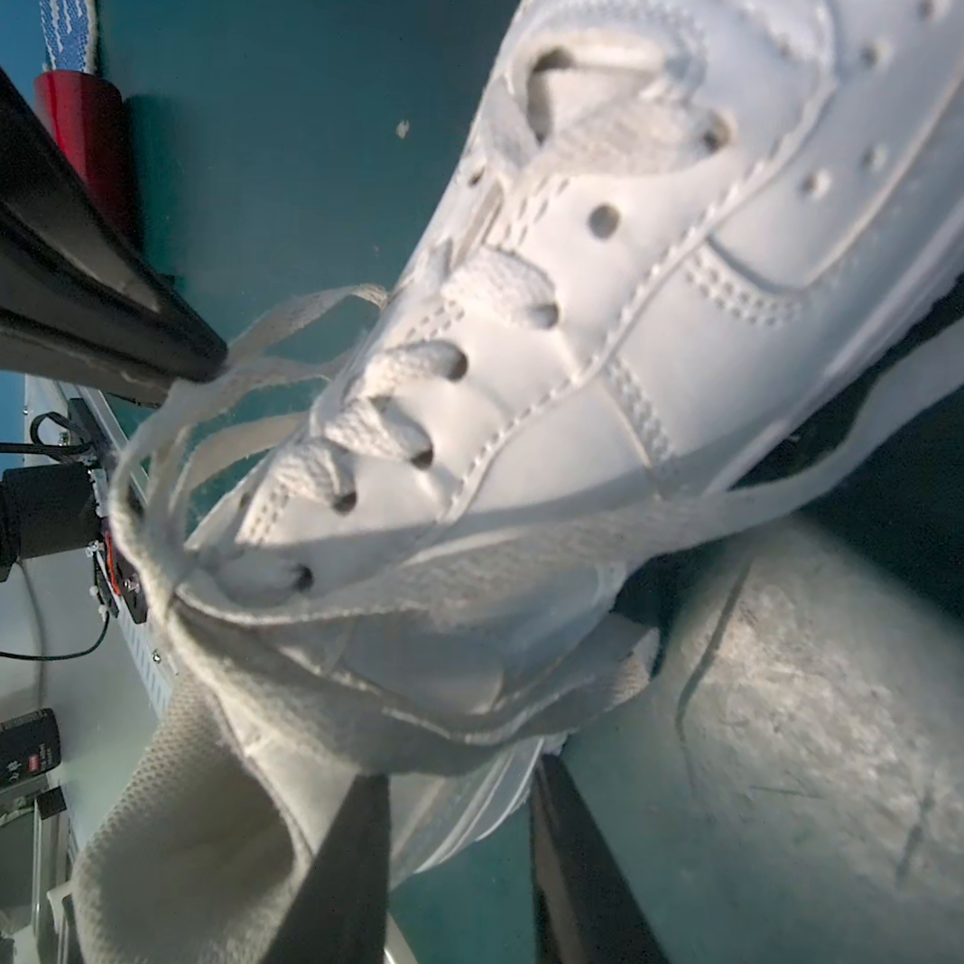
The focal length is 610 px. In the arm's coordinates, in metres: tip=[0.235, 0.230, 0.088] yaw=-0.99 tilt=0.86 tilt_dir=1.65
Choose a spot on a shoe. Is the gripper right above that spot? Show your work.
Shoe: pixel (764, 133)
Going straight down, the gripper lands at: (461, 776)
Gap right in the picture: about 0.039 m
Gap up in the picture: about 0.085 m
Picture right, in the arm's axes = (cos(yaw), sin(yaw)) = (cos(-0.99), sin(-0.99)) = (0.549, -0.836)
Picture up, in the arm's axes = (-sin(yaw), cos(yaw)) = (0.836, 0.549)
Move = gap right * picture right + gap up * picture up = 0.039 * (0.549, -0.836) + 0.085 * (0.836, 0.549) = (0.092, 0.014) m
Goal = tip + move = (0.235, 0.230) + (0.092, 0.014) = (0.327, 0.244) m
Distance to move = sqrt(0.092^2 + 0.014^2) = 0.093 m
Lined up (within 0.02 m)? 0.093 >= 0.02, so no
